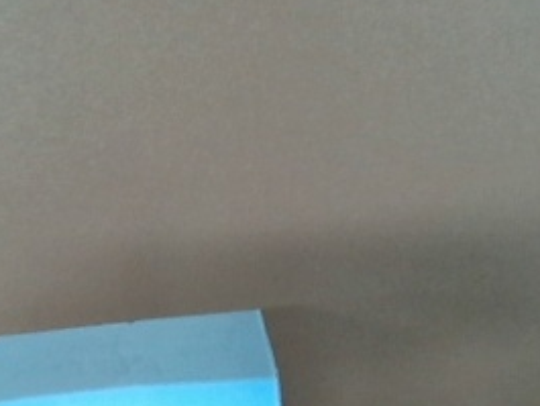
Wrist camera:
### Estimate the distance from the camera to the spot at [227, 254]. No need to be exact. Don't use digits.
Two hundred four millimetres

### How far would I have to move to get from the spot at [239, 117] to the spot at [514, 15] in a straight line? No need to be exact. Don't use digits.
Seventy-four millimetres

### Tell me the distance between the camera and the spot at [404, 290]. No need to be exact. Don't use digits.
Two hundred eleven millimetres

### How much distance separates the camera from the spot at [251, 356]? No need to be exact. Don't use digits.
One hundred forty millimetres

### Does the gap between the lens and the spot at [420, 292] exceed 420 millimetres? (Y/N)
N

